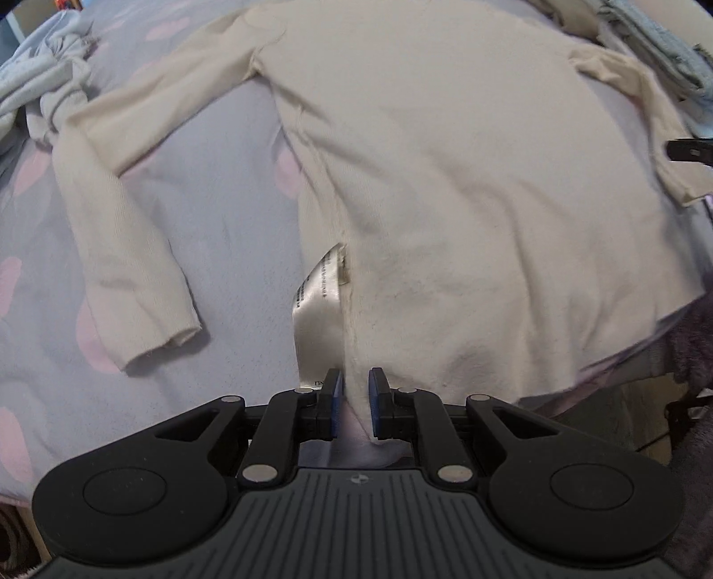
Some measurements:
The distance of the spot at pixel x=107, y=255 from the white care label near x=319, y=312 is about 140 mm.
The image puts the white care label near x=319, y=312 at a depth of 170 mm.
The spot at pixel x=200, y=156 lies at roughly 213 mm from the camera.
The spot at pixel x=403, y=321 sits 175 mm from the camera.
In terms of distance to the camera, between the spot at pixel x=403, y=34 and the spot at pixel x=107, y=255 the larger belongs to the spot at pixel x=403, y=34.
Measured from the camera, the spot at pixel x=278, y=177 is 204 mm away.
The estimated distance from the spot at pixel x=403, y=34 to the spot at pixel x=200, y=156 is 254 mm.
